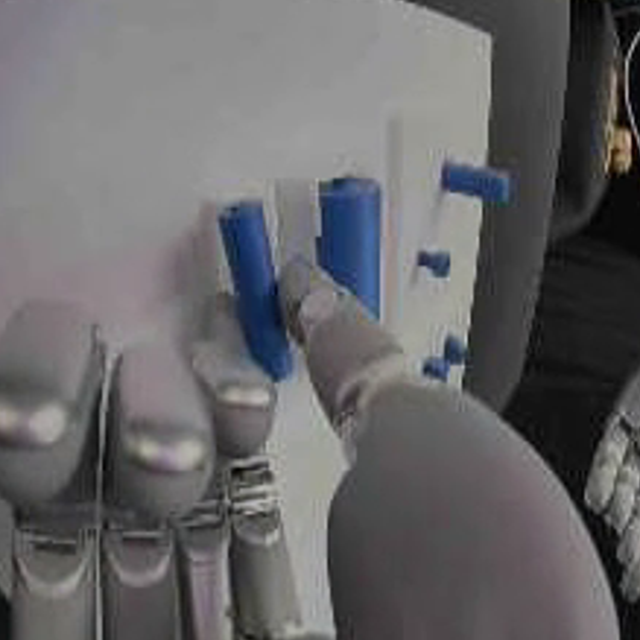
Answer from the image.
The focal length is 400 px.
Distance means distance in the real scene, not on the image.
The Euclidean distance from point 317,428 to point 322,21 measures 15.7 cm.
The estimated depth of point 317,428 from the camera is 20.7 cm.
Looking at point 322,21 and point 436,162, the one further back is point 436,162.
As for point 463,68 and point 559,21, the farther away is point 559,21.
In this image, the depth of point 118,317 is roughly 11.5 cm.
